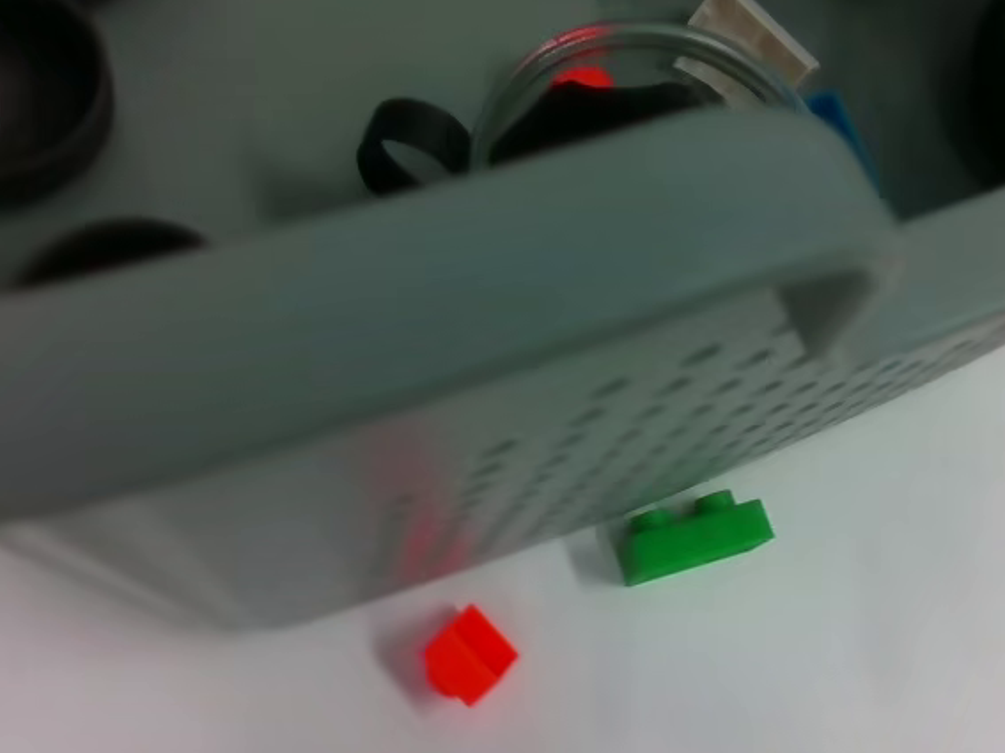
**Which side should I shove the green block @ 663,546 from, right or left, so it slides out of the frame across the closer side edge?**
left

**To get the green block @ 663,546 out of the picture by the longest sideways route, do I slide it right or left?**
left

